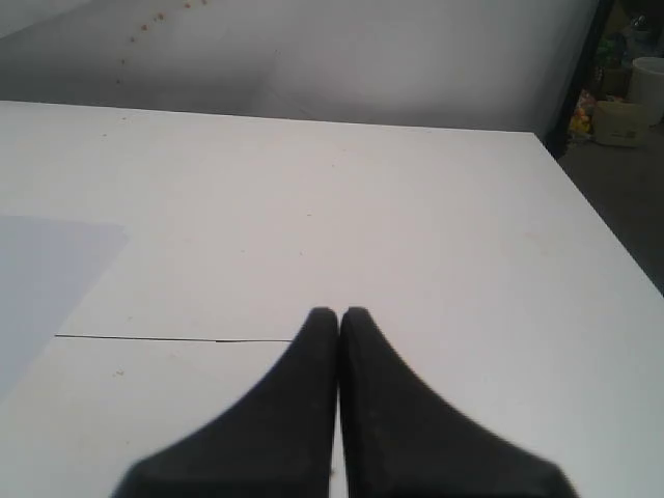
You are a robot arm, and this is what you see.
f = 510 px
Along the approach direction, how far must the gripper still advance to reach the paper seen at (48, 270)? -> 26 centimetres
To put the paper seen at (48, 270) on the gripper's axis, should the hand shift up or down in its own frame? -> down
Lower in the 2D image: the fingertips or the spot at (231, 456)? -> the spot at (231, 456)
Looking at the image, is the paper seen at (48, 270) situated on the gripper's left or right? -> left
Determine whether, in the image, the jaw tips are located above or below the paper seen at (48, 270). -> below
